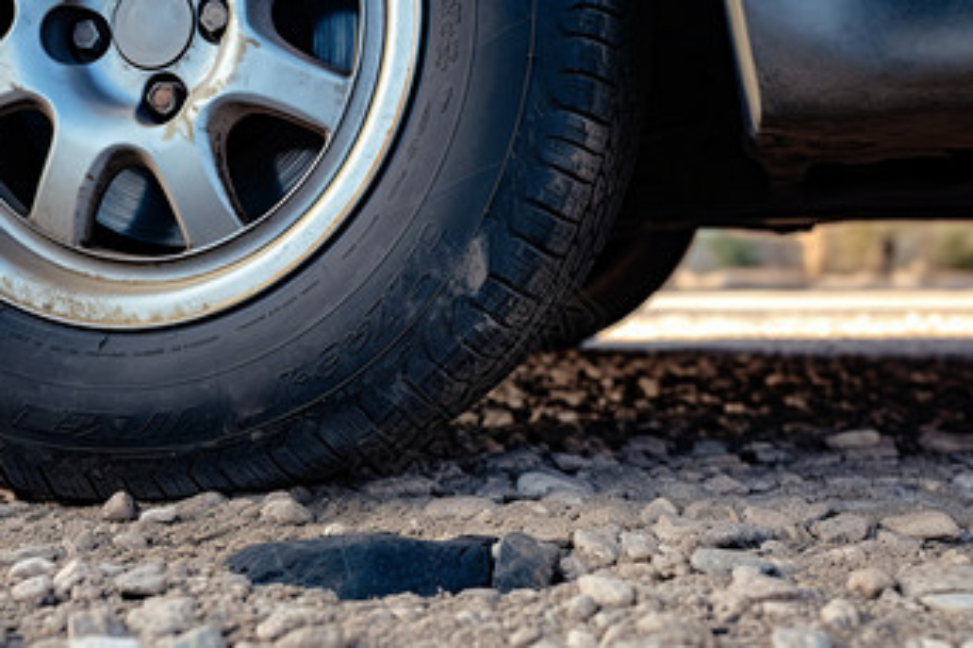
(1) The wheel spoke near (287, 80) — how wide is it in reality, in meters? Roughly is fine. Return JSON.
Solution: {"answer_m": 0.04}
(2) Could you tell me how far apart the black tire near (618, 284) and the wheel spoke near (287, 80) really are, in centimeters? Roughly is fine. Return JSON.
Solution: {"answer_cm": 81}
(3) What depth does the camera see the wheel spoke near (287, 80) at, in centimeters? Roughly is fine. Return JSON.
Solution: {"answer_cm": 115}
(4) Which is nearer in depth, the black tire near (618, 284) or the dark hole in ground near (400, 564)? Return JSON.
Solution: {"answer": "dark hole in ground"}
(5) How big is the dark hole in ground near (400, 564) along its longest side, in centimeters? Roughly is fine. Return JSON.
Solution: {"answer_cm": 19}
